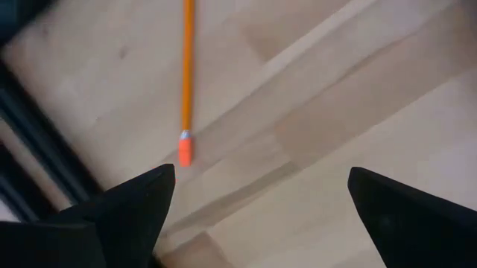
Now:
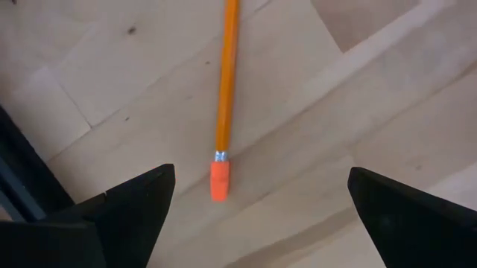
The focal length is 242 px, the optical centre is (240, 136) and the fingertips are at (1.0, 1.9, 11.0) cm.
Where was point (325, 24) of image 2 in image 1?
[249, 45]
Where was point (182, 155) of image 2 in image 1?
[159, 135]
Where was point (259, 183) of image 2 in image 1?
[213, 152]
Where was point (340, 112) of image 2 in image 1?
[264, 103]
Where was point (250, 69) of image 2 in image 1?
[203, 74]
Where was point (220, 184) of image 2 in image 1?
[185, 154]
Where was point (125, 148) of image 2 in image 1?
[121, 133]
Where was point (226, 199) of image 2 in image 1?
[190, 165]
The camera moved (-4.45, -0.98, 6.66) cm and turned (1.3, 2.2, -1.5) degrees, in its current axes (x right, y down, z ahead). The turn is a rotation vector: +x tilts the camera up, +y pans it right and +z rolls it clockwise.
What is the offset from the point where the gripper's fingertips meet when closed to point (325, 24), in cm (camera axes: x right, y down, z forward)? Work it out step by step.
Match in image 1: (249, 45)
Lens distortion: small
Without the rotation = (249, 45) rotated by (-1.3, -2.2, 1.5) degrees = (242, 51)
Shift in x = 242 − 325 = -83 px
Pixels from centre = 242 − 240 = 2 px
Depth = (focal length × move right − pixels from centre × move ahead) ÷ shift = (242 × (-4.45) − 2 × 6.66) ÷ (-83) = (-1076.9 − 13.32) ÷ (-83) = -1090.22 ÷ (-83) = 13.1 cm
Right of the camera = (x − centre x) × depth ÷ focal length = (325 − 240) × 13.1 ÷ 242 = 4.6 cm
Down from the camera = (y − centre y) × depth ÷ focal length = (24 − 136) × 13.1 ÷ 242 = -6.1 cm
Offset = (right, down, depth) − fingertips = (4.6, -6.1, 13.1) − (1.0, 1.9, 11.0) = (3.6, -8.0, 2.1) cm
Is that point where the fingertips would close? no
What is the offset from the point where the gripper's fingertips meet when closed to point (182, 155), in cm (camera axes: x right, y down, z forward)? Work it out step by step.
Match in image 1: (159, 135)
Lens distortion: small
Without the rotation = (159, 135) rotated by (-1.3, -2.2, 1.5) degrees = (149, 138)
Shift in x = 149 − 182 = -33 px
Pixels from centre = 149 − 240 = -91 px
Depth = (focal length × move right − pixels from centre × move ahead) ÷ shift = (242 × (-4.45) − (-91) × 6.66) ÷ (-33) = (-1076.9 − (-606.06)) ÷ (-33) = -470.84 ÷ (-33) = 14.3 cm
Right of the camera = (x − centre x) × depth ÷ focal length = (182 − 240) × 14.3 ÷ 242 = -3.4 cm
Down from the camera = (y − centre y) × depth ÷ focal length = (155 − 136) × 14.3 ÷ 242 = 1.1 cm
Offset = (right, down, depth) − fingertips = (-3.4, 1.1, 14.3) − (1.0, 1.9, 11.0) = (-4.4, -0.8, 3.3) cm
Is that point where the fingertips would close? no
